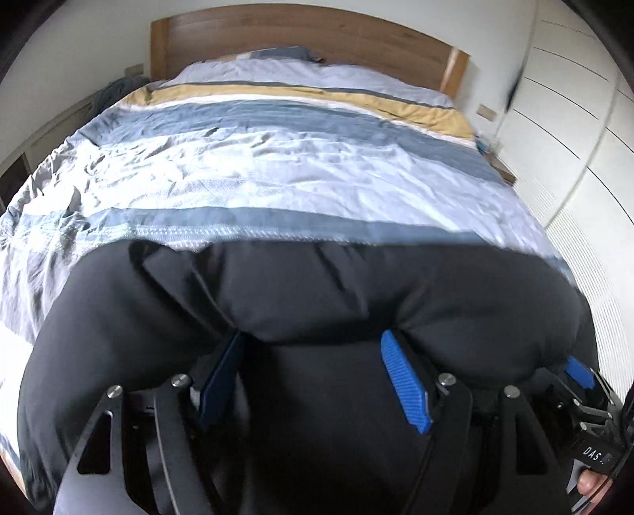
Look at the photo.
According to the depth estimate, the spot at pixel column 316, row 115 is 25.5 inches from the camera.
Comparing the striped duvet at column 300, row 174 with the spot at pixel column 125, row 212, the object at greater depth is the striped duvet at column 300, row 174.
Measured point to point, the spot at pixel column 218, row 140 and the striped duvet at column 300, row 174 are 9.4 inches apart.
